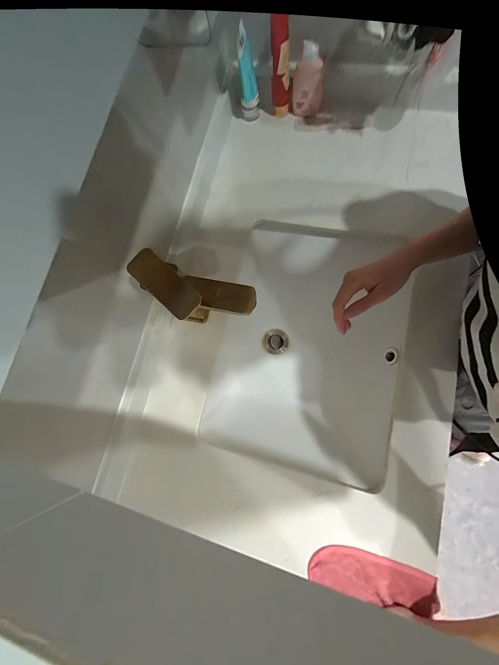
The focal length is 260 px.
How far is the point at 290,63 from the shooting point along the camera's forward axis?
0.48m

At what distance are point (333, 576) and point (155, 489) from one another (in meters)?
0.29

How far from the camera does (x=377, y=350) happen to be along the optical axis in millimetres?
564

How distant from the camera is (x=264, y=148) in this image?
0.55 m

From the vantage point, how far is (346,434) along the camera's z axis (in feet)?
1.81

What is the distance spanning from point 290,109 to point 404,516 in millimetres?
765

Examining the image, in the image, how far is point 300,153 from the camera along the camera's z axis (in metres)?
0.54

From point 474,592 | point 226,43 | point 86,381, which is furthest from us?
point 474,592

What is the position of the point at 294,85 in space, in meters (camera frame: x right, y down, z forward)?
(0.088, -0.480, 0.507)

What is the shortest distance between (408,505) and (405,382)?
176 millimetres

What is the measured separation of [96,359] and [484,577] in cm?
161.9

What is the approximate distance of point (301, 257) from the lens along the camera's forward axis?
572mm

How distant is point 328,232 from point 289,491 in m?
0.46

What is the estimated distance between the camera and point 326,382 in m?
0.58

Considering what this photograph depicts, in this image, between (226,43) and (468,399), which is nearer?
(468,399)

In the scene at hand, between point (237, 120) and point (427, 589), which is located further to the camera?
point (237, 120)

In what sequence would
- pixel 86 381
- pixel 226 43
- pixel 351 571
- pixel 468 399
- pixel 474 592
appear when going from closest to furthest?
pixel 86 381
pixel 351 571
pixel 468 399
pixel 226 43
pixel 474 592

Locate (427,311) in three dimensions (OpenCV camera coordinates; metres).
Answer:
(0.284, -0.033, 0.417)

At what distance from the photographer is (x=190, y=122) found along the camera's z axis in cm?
49.0

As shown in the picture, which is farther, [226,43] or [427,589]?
[226,43]

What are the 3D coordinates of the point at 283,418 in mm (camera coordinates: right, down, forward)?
(73, 188, 566)

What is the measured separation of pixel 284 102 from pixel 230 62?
15.4cm

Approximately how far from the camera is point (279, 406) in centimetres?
57.6
